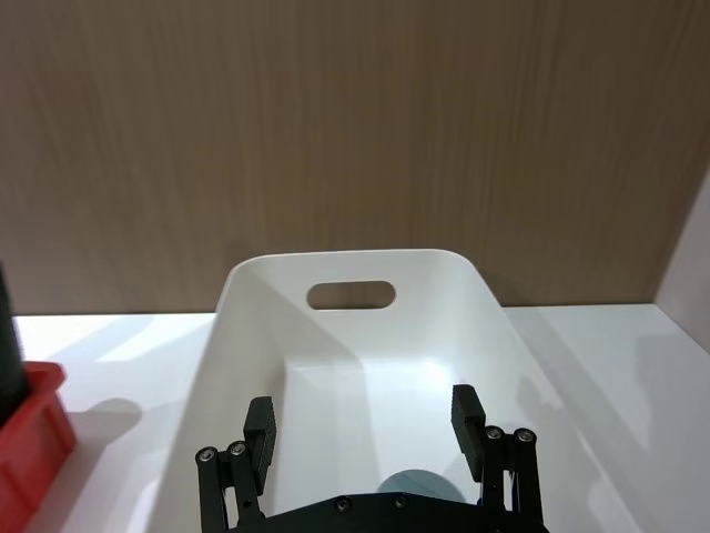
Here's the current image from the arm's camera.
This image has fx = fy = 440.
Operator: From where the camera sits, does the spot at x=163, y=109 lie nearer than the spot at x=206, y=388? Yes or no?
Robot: No.
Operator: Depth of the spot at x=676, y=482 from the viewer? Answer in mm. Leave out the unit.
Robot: 320
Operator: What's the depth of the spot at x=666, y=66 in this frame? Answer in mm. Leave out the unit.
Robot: 376
